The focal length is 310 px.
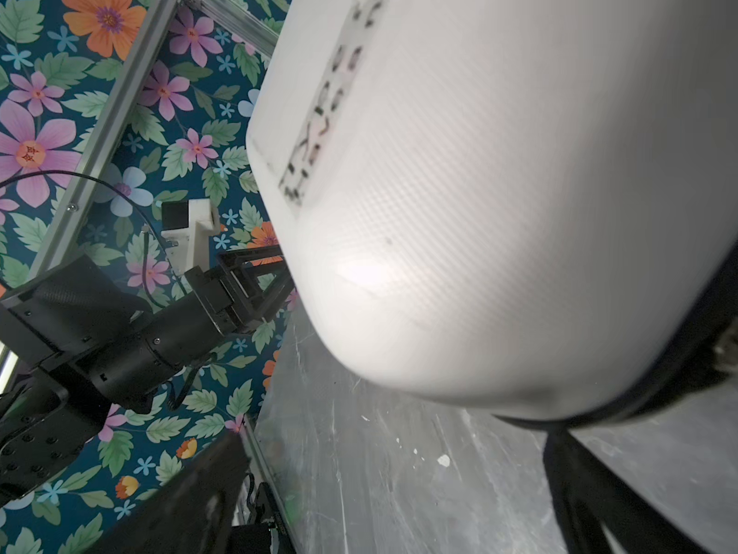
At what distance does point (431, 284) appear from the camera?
2.36 inches

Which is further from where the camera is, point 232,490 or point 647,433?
point 647,433

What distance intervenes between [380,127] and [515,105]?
0.089 ft

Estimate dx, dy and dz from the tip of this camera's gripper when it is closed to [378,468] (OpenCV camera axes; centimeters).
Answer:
(0.6, 14.0, 23.3)

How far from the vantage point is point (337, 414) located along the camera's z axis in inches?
16.64

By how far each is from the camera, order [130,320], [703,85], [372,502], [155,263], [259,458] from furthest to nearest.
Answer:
[155,263] → [259,458] → [372,502] → [130,320] → [703,85]

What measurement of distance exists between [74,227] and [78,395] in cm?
41.1

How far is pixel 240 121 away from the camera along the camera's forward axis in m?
0.681

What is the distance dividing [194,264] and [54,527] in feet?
2.151

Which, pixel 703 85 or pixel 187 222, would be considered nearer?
pixel 703 85

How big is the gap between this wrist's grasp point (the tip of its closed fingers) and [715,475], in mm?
170

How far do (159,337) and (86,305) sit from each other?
0.056 m

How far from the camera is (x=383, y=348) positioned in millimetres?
68

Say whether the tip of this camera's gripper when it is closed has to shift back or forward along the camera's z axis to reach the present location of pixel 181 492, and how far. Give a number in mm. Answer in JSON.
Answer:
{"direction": "back", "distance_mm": 24}

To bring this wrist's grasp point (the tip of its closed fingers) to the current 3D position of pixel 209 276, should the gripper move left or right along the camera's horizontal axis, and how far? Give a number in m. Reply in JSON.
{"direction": "left", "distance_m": 0.151}

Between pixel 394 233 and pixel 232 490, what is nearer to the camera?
pixel 394 233

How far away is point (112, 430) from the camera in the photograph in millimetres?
632

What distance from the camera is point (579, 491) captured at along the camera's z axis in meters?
0.072

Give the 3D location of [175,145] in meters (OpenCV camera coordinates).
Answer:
(-0.379, -0.244, 0.629)

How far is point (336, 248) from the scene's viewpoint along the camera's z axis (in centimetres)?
7.2

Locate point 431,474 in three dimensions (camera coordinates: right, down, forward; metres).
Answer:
(0.056, 0.163, 0.274)

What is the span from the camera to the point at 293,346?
61.9 centimetres

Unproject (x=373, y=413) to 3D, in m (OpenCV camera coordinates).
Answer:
(0.008, 0.146, 0.361)

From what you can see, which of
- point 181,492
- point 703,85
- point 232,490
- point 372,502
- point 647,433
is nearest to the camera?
point 703,85

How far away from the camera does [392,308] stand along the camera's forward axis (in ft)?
0.210

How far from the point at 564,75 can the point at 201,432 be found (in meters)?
0.841

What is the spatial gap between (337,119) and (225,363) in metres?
0.740
